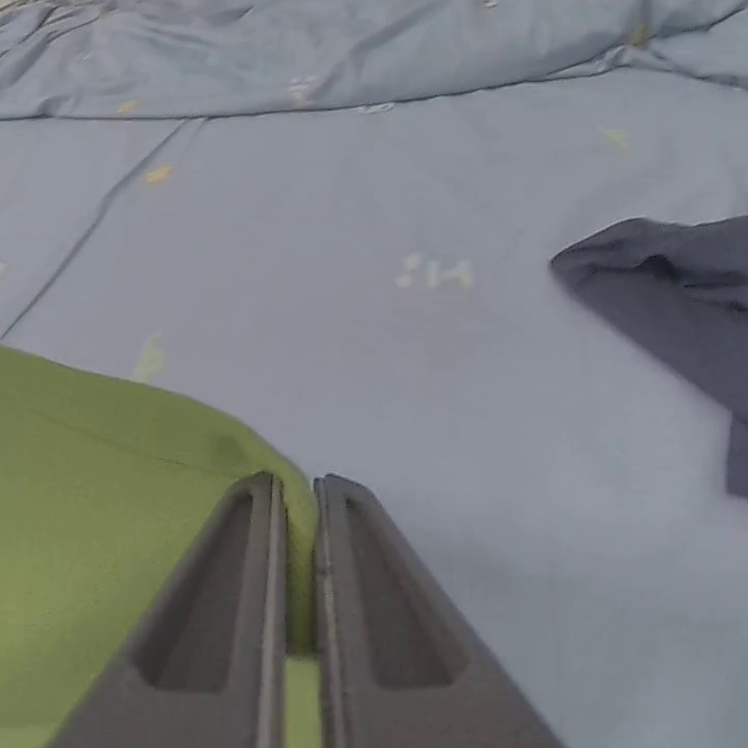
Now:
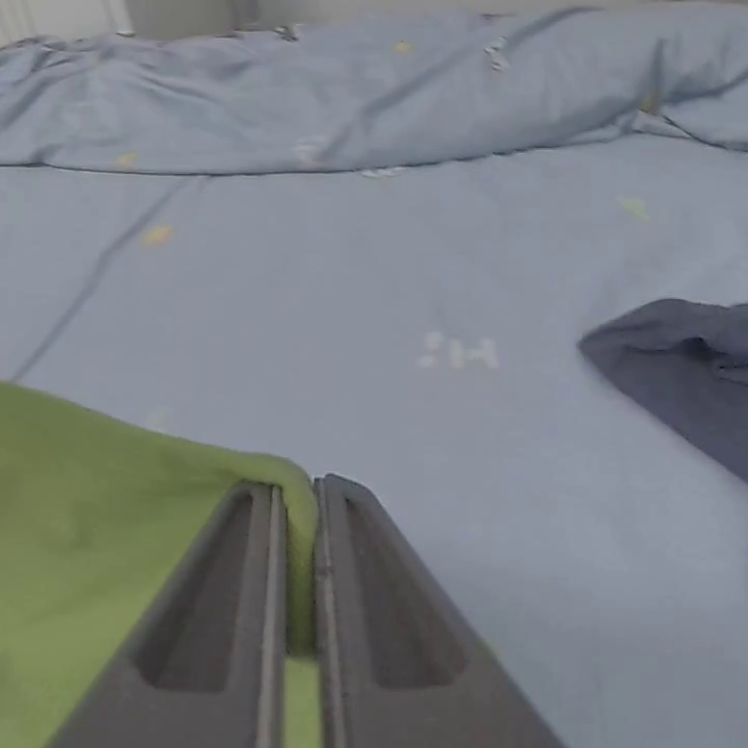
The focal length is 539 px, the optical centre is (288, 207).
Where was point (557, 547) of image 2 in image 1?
[520, 450]
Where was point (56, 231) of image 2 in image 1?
[63, 176]
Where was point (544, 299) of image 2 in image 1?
[520, 223]
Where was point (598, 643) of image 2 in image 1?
[556, 541]
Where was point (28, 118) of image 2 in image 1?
[34, 72]
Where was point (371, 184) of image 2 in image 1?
[361, 120]
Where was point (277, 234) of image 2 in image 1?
[270, 169]
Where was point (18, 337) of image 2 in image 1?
[28, 273]
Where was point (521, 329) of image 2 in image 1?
[496, 251]
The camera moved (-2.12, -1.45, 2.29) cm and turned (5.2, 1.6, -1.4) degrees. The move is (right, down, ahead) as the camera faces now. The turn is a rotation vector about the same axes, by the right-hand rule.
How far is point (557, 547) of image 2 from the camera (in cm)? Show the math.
Same point in image 1: (520, 450)
Lens distortion: too large to triangulate
Depth ~ 21.5 cm
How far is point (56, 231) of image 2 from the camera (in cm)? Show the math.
Same point in image 1: (63, 176)
Lens distortion: too large to triangulate
Depth ~ 54.9 cm
